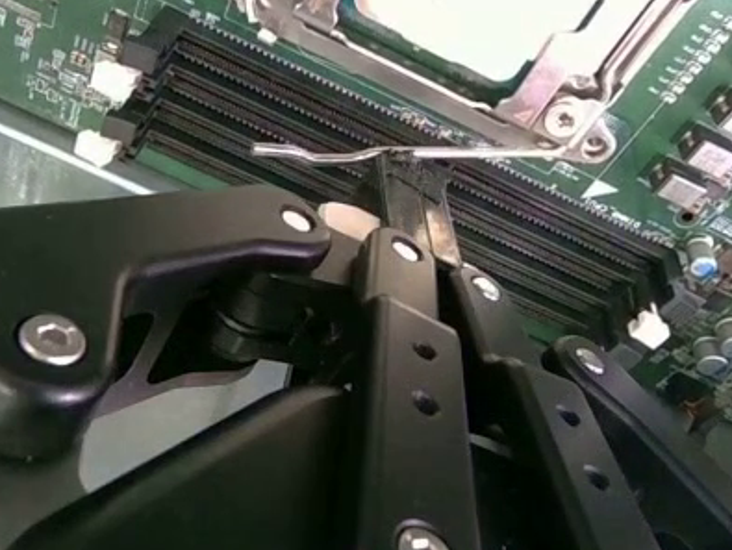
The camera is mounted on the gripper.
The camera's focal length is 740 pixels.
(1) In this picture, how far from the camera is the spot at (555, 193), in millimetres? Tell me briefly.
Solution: I'd say 184 mm.
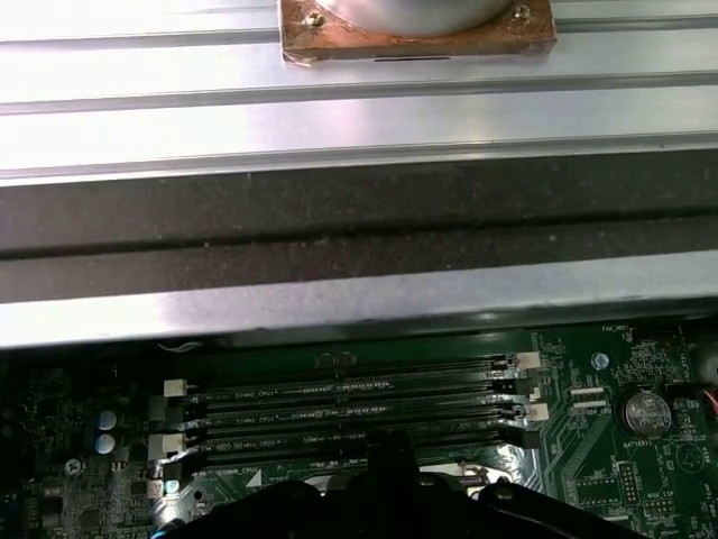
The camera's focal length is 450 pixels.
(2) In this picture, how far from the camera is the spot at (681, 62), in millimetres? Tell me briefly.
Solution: I'd say 263 mm.
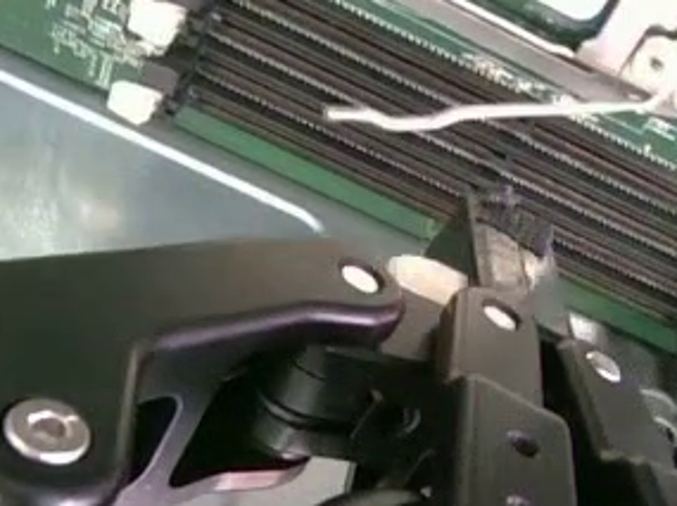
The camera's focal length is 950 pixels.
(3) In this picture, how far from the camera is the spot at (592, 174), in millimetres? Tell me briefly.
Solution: I'd say 209 mm.
